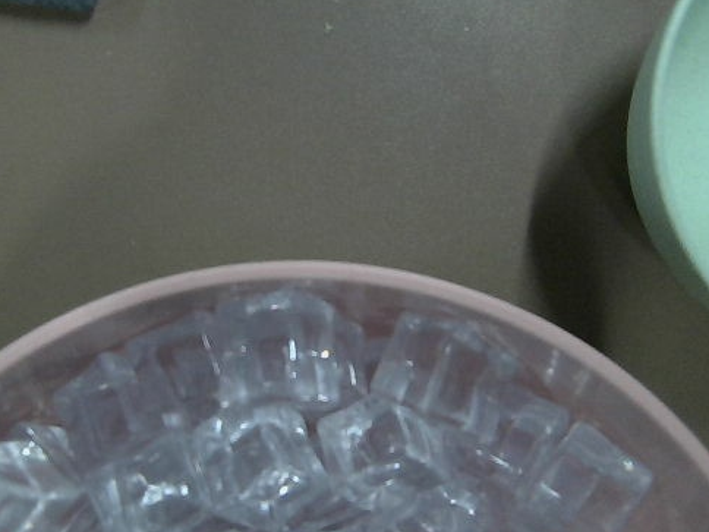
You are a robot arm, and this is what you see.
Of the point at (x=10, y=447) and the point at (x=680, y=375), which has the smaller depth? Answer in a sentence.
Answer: The nearer to the camera, of the point at (x=10, y=447) and the point at (x=680, y=375), is the point at (x=10, y=447).
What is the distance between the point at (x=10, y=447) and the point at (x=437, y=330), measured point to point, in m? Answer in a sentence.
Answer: The point at (x=10, y=447) and the point at (x=437, y=330) sit about 0.097 m from each other.
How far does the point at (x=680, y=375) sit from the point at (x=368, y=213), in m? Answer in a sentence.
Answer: The Euclidean distance from the point at (x=368, y=213) to the point at (x=680, y=375) measures 0.118 m.
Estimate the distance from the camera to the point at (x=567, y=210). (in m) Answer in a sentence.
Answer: The distance between the lens and the point at (x=567, y=210) is 0.231 m.
